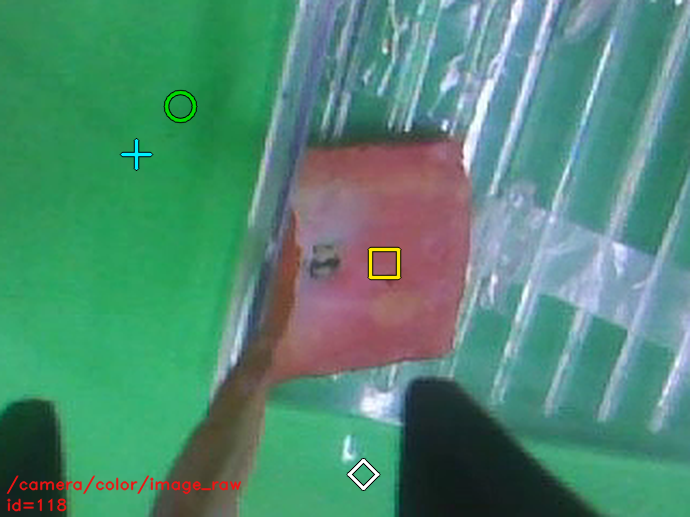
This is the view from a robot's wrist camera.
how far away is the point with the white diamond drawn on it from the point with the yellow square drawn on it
4.9 cm.
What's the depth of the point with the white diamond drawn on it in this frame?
25.9 cm.
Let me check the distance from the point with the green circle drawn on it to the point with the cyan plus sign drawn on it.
1.2 cm.
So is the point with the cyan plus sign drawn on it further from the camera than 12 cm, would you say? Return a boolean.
True
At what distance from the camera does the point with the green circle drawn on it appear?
22.7 cm.
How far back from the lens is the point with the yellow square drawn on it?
23.5 cm.
